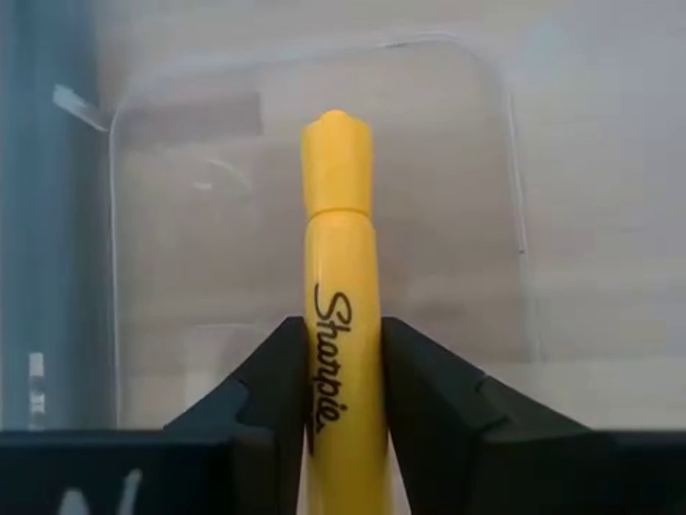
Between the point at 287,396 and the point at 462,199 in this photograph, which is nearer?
the point at 287,396

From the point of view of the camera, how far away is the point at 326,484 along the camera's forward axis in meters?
0.087

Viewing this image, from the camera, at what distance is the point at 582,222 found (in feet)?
0.420

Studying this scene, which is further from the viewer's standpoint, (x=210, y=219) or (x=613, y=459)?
(x=210, y=219)

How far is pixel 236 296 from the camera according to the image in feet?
0.438

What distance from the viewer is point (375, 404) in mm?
92

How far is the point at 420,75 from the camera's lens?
13.5 cm

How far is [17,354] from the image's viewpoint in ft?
0.375

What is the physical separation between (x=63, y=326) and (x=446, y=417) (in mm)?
110

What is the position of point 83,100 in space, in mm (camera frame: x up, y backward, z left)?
(49, -136, 80)

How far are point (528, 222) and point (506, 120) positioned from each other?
0.095 ft

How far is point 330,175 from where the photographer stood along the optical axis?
0.338 ft

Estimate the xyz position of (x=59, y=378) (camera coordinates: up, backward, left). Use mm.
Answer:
(-34, -122, 79)

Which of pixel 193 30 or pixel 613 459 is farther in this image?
pixel 193 30

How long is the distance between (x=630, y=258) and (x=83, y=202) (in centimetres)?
15.3

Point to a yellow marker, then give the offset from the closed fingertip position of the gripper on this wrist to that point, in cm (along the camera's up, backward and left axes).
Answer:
[336,272], offset (1.7, 1.3, 0.2)

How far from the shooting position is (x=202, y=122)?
0.454ft

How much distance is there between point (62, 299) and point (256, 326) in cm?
5.6
